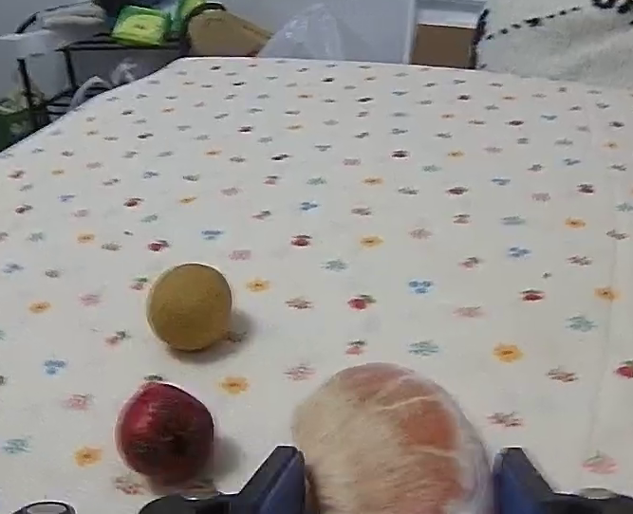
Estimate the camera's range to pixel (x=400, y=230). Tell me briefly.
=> Pixel (x=400, y=230) sits about 268 millimeters away.
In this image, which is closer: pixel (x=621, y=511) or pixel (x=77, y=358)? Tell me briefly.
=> Pixel (x=621, y=511), it seems.
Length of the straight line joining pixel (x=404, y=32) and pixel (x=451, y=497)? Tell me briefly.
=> Approximately 1625 millimeters.
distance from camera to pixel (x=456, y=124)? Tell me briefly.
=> About 355 millimeters from the camera.
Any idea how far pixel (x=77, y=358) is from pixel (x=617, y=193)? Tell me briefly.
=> Roughly 222 millimeters in a straight line.
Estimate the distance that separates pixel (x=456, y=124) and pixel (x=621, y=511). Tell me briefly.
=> Roughly 289 millimeters.
